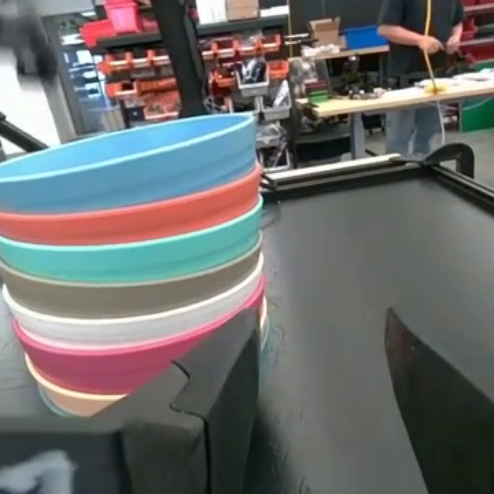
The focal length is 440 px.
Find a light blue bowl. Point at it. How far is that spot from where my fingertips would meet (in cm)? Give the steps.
Where the fingertips would meet: pixel (323, 324), depth ~ 10.9 cm
Light blue bowl: pixel (184, 254), depth ~ 20.6 cm
Ahead = object depth - fingertip depth = 20.6 - 10.9 = 9.7 cm
Right of the fingertips ~ -5.5 cm
Down from the fingertips ~ -1.6 cm
Distance = sqrt(ahead**2 + right**2 + down**2) = sqrt(9.7**2 + (-5.5)**2 + (-1.6)**2) = 11.3 cm
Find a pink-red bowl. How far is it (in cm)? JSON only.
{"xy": [89, 371], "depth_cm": 21.6}
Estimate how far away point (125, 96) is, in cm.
231.9
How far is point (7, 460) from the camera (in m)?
0.03
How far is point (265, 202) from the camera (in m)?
0.74
